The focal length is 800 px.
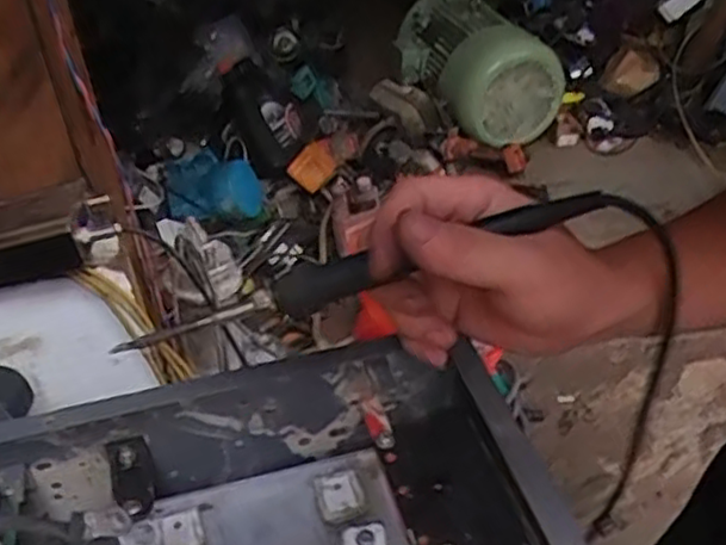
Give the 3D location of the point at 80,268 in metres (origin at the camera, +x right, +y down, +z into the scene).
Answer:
(-0.223, -0.003, 0.632)

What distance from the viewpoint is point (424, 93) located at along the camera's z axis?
2.375 metres

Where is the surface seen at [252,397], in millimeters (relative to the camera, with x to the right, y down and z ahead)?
(-59, 66, 426)

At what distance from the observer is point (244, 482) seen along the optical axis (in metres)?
0.416

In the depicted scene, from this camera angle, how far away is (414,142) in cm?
233.1

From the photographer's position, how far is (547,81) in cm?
236.4

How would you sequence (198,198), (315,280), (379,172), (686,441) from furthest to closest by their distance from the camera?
(379,172) → (198,198) → (686,441) → (315,280)

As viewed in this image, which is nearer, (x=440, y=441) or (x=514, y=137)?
(x=440, y=441)

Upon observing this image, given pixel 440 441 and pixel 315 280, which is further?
pixel 440 441

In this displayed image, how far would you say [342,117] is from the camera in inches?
90.43

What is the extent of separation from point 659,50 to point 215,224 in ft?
5.069

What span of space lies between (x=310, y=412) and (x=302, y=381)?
2.6 cm

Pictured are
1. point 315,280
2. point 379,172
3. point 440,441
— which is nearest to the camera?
point 315,280

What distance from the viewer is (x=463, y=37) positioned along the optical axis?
242.7 cm

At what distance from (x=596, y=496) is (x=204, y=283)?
0.830m

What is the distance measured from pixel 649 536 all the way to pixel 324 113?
53.51 inches

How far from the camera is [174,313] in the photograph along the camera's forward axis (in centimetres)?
147.4

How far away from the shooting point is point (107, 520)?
1.055 feet

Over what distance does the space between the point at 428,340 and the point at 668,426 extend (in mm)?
1383

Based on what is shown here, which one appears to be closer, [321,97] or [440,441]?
[440,441]

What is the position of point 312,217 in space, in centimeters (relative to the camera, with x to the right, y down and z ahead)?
(-13.6, -14.8, 217.1)

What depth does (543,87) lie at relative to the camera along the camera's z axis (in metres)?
2.357

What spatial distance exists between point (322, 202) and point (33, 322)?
1583 mm
